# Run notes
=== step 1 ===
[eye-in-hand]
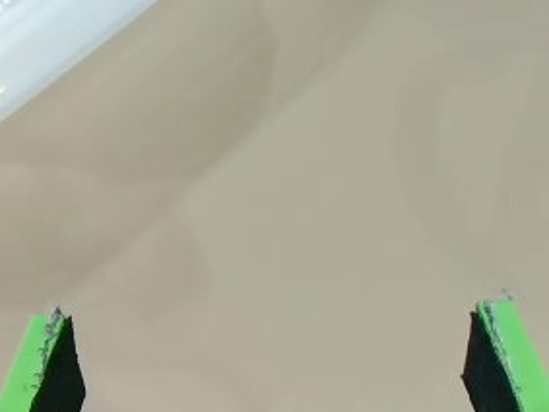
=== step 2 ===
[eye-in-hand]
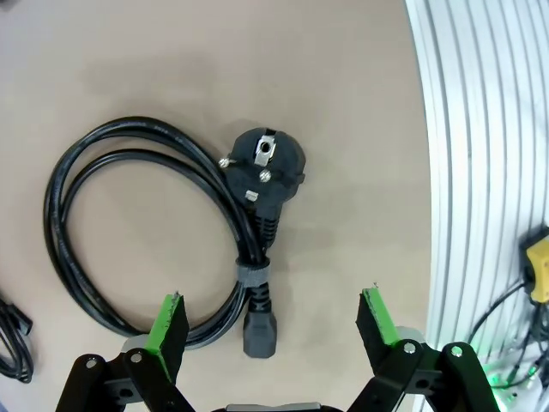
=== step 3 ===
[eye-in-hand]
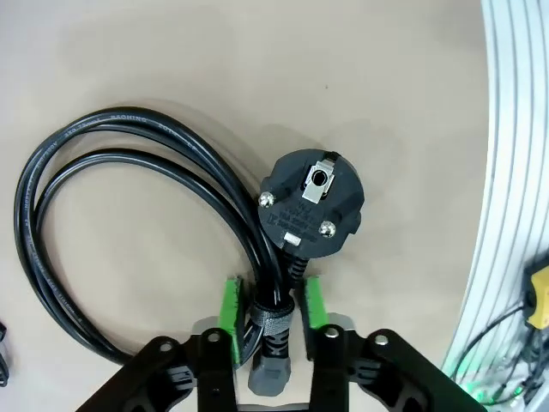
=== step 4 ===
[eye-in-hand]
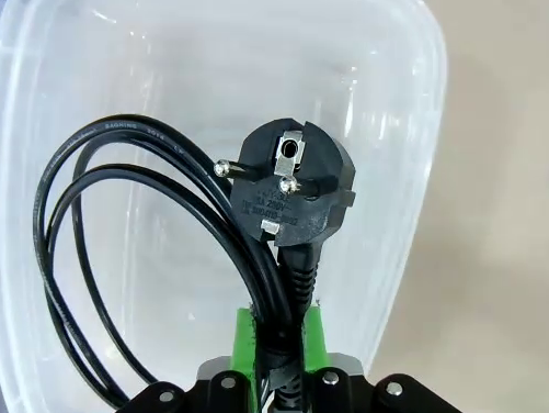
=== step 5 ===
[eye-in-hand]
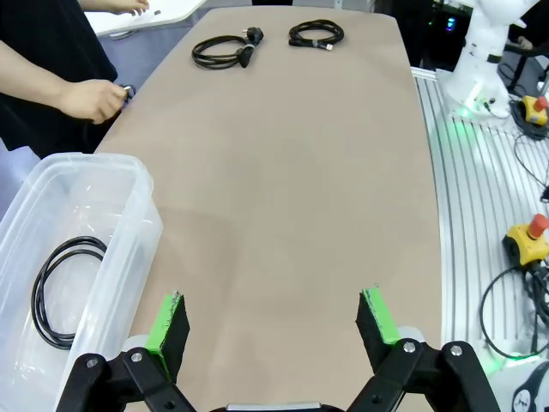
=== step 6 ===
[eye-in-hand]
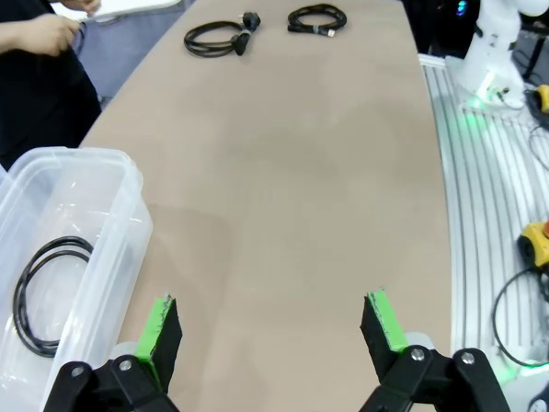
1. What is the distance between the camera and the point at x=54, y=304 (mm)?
roughly 350 mm
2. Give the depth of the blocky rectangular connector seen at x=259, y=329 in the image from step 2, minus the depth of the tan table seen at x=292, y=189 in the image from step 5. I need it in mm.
-257 mm
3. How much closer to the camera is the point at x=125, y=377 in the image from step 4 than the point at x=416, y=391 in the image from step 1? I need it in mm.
93 mm
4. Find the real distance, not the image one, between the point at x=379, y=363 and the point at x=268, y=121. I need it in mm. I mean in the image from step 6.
roughly 452 mm
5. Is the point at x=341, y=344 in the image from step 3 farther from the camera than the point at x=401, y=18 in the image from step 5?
no
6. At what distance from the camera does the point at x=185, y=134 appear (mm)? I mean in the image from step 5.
roughly 520 mm
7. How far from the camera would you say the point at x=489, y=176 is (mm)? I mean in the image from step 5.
roughly 618 mm
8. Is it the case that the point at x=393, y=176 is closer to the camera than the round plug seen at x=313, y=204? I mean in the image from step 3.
no
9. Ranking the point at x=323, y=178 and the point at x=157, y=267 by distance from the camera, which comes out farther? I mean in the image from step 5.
the point at x=323, y=178
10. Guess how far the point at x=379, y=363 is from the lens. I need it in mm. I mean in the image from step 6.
roughly 107 mm
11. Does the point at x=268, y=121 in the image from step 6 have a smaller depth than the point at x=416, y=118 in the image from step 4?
no
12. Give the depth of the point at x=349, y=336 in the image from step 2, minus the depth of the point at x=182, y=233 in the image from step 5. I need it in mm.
-202 mm
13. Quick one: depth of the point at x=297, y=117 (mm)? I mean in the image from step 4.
roughly 251 mm
